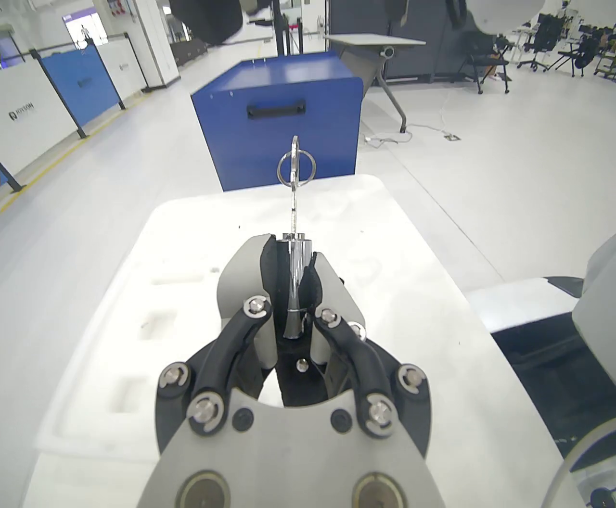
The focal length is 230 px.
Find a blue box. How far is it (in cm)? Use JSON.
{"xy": [251, 111], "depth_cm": 53.0}
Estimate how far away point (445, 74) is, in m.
3.344
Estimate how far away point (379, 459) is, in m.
0.050
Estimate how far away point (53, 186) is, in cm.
218.6
